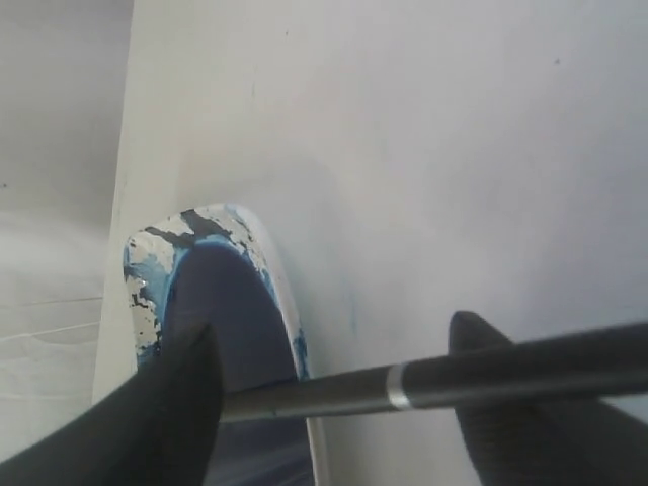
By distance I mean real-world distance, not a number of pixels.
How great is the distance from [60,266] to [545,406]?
0.670 metres

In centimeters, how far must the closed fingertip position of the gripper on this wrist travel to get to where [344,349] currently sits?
6.9

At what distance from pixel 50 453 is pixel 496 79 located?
122 millimetres

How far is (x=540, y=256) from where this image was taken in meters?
0.120

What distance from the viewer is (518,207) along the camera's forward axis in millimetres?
124

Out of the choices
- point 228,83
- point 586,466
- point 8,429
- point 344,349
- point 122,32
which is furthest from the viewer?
point 8,429

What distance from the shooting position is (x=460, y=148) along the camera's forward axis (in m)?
0.139

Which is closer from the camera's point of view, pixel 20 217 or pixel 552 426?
pixel 552 426

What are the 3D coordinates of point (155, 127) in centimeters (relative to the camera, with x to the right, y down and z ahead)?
(-13.2, -7.4, 39.4)

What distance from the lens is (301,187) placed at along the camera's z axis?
211 millimetres

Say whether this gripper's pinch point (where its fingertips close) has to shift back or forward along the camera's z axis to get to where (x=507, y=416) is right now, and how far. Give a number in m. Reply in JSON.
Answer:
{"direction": "back", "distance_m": 0.035}

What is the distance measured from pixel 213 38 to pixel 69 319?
1.839ft

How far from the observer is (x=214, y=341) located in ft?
0.379

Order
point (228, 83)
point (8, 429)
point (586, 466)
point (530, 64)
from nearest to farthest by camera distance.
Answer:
1. point (586, 466)
2. point (530, 64)
3. point (228, 83)
4. point (8, 429)

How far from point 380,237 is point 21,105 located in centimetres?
47.3

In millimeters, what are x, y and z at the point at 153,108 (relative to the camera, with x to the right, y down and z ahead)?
(-134, -89, 395)

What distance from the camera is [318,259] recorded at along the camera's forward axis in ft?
0.660

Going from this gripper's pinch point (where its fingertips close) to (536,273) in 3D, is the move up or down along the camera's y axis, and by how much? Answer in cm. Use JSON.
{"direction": "up", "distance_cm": 2.1}

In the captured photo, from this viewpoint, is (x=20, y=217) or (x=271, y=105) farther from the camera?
(x=20, y=217)

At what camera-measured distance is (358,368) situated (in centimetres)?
18.0

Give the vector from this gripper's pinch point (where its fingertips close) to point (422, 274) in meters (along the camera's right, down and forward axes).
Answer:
(0.028, -0.017, 0.032)

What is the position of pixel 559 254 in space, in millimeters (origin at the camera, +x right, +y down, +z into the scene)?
(54, 8, 115)

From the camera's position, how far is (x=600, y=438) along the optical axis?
0.219ft

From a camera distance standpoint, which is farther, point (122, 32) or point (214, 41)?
point (122, 32)

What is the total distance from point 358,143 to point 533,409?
0.117 metres

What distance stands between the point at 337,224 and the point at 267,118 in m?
0.074

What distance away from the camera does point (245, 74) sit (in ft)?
0.834
